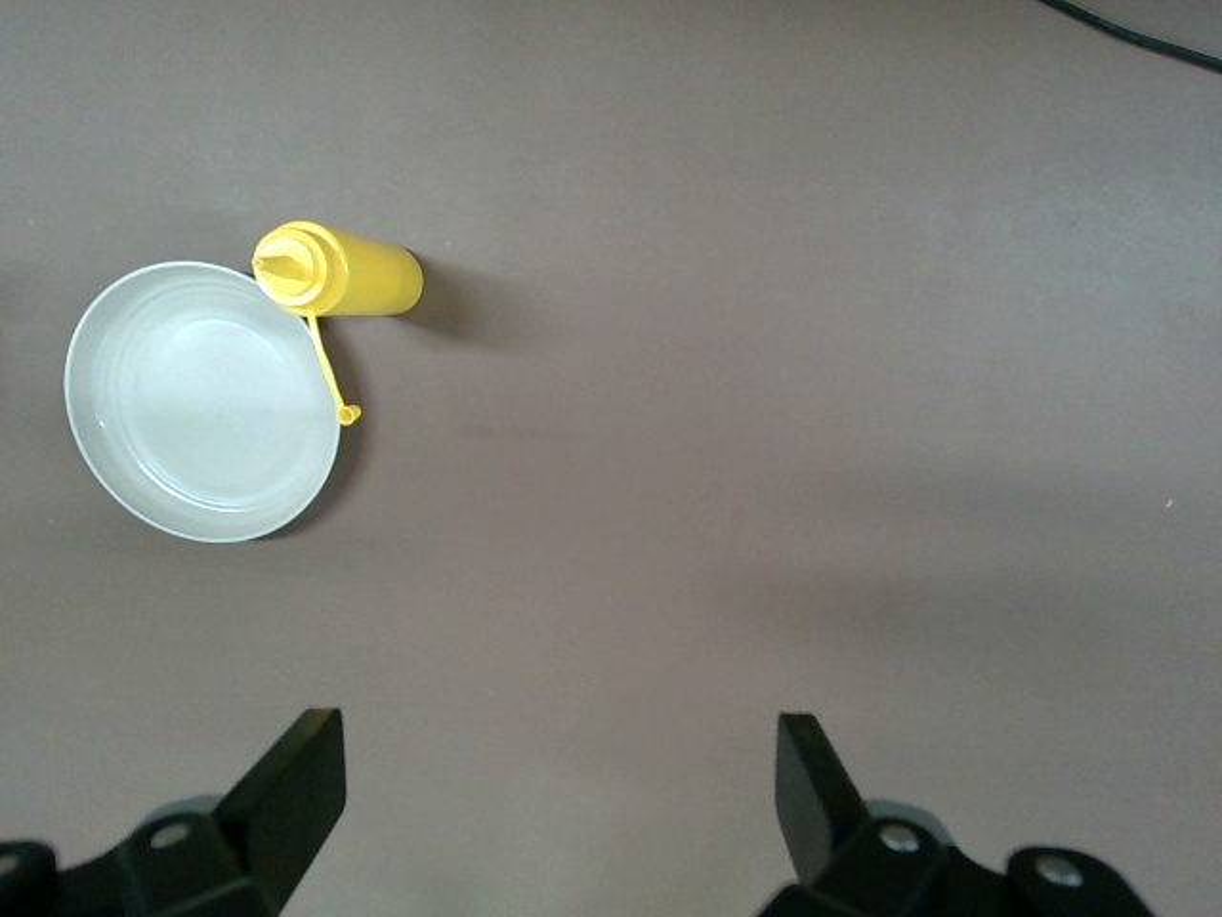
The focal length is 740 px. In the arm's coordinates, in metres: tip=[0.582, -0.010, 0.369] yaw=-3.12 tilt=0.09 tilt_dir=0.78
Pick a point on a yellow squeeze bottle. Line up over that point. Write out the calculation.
Yellow squeeze bottle: pixel (316, 268)
Spot straight below the gripper: (629, 453)
Offset right in the image ≈ -0.148 m
Offset up in the image ≈ 0.119 m
Image right, in the arm's axes = (cos(yaw), sin(yaw)) = (cos(-3.12), sin(-3.12)) = (-1.000, -0.022)
Image up, in the arm's axes = (-sin(yaw), cos(yaw)) = (0.022, -1.000)
Move = offset right × image right + offset up × image up = -0.148 × (-1.000, -0.022) + 0.119 × (0.022, -1.000) = (0.151, -0.116) m
Goal = tip + move = (0.582, -0.010) + (0.151, -0.116) = (0.733, -0.126) m
Distance to move = √(0.151² + (-0.116)²) = 0.190 m
Lined up already (within 0.02 m)? 0.190 ≥ 0.02, so no
